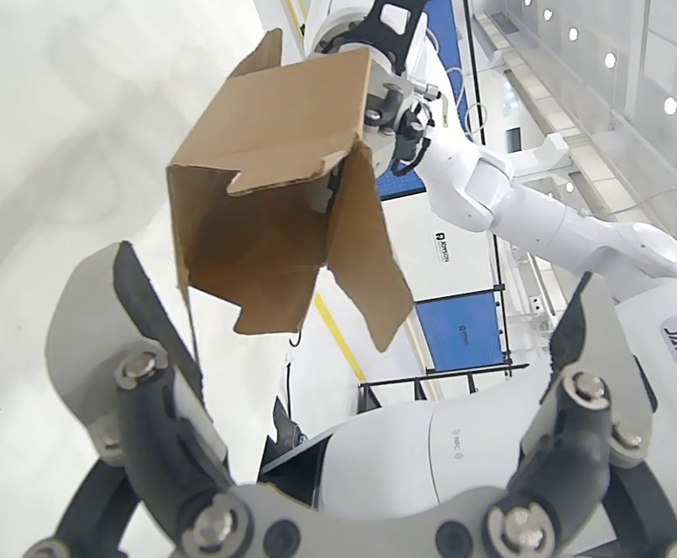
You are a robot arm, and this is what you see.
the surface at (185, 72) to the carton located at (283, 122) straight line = 32.8cm
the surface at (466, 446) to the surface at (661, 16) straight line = 534.3cm
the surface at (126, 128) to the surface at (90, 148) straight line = 4.6cm
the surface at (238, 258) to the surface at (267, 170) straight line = 8.8cm
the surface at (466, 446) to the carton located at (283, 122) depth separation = 34.9cm
